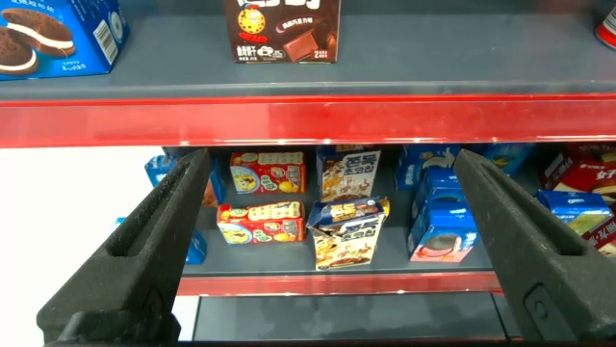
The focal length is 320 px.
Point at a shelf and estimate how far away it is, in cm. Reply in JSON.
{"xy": [308, 121], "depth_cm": 25.6}
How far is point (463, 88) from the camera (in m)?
0.253
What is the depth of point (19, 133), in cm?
25.9
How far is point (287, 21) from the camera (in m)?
0.245
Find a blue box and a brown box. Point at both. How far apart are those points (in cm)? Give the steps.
Blue box: pixel (58, 35), depth ≈ 23.9 cm
Brown box: pixel (280, 28), depth ≈ 24.9 cm
Difference across the image ≈ 17.0 cm
Depth difference = 24.9 − 23.9 = 1.0 cm
Distance = √(difference across the image² + depth difference²) = √(17.0² + 1.0²) = 17.0 cm
